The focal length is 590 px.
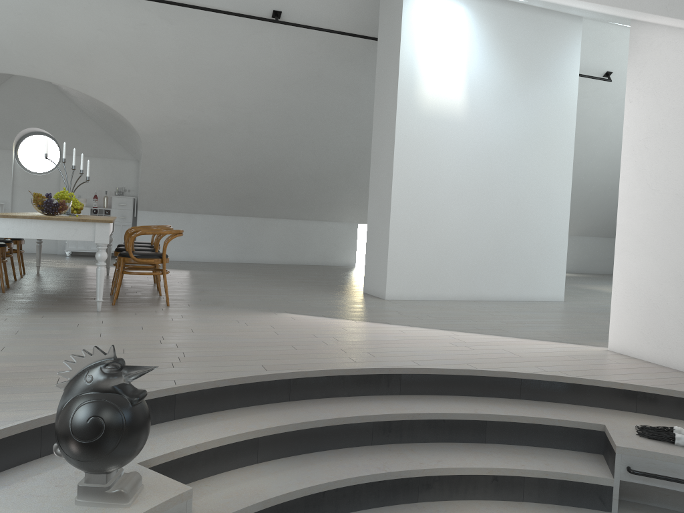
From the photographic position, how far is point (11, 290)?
6.12 m

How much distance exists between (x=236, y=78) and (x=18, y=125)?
449cm

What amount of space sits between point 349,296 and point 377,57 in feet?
10.2

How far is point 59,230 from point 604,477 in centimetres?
438

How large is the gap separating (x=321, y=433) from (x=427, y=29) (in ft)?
17.9

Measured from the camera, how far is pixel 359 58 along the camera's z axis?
28.8ft

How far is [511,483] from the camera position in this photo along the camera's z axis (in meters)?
3.10

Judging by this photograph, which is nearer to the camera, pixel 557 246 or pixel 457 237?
pixel 457 237

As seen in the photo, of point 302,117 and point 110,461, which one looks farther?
point 302,117

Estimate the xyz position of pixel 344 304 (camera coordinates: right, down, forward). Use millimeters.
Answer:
(25, 720, 6444)

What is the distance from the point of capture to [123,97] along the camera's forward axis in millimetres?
8670

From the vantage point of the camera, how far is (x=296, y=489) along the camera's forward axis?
2710 millimetres

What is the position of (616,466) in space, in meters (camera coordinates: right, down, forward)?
(1.40, 1.17, 3.03)

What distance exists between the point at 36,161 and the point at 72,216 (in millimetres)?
41346

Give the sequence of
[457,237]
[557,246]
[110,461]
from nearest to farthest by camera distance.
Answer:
[110,461]
[457,237]
[557,246]

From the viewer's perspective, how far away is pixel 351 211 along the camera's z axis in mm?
12025

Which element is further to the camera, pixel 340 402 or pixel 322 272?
pixel 322 272

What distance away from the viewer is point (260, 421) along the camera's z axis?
10.1 ft

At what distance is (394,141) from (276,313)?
2686 mm

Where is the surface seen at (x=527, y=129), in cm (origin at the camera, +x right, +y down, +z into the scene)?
(241, -143, 771)

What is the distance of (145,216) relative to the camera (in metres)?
11.0

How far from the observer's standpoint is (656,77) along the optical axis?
438 centimetres

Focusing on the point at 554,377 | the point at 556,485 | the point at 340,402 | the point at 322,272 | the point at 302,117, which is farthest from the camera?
the point at 322,272
